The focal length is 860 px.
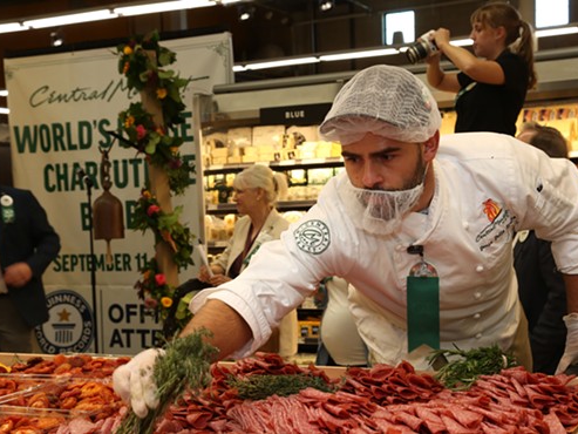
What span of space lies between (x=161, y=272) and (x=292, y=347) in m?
1.00

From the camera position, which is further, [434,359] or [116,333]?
[116,333]

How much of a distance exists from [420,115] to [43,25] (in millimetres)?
6650

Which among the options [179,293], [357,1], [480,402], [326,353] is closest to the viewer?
[480,402]

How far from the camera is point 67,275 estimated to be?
8.24 meters

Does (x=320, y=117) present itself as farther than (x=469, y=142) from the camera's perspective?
Yes

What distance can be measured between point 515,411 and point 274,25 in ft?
57.5

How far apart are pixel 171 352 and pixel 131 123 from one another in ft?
12.6

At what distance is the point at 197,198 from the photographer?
7.19 metres

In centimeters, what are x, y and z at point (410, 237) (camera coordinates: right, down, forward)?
(36, 6, 255)

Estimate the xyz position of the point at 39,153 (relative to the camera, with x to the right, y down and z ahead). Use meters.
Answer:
(-2.39, -0.61, 8.30)

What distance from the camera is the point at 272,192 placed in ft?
19.6

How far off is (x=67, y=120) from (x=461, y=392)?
6.68 m

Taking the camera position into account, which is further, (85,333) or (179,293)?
(85,333)

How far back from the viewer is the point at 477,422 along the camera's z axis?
1.81 metres

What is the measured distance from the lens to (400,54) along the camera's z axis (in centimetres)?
1467

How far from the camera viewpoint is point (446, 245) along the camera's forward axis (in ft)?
8.36

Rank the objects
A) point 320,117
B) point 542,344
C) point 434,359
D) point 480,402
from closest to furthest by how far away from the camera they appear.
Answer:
point 480,402
point 434,359
point 542,344
point 320,117

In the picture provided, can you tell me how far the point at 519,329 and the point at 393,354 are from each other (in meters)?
0.48

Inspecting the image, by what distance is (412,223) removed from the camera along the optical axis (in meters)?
2.53

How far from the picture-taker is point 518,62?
384cm

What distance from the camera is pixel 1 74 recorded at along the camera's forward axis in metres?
15.4

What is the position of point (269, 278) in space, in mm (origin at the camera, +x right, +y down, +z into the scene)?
(-54, 167, 2332)
